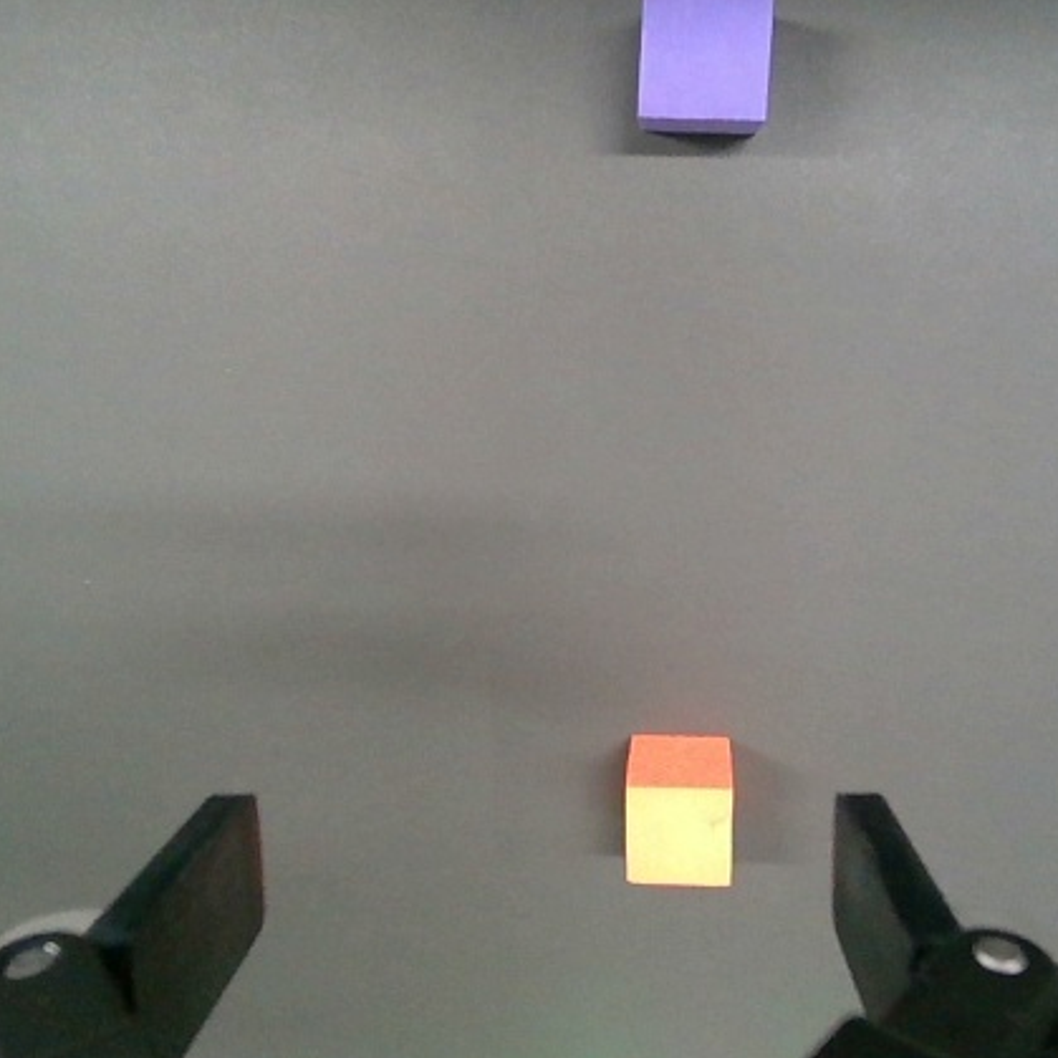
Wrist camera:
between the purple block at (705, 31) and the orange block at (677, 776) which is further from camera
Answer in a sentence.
The orange block is deeper.

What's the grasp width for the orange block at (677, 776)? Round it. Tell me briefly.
roughly 6 centimetres

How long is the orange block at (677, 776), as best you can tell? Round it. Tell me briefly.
Looks like 8 centimetres.

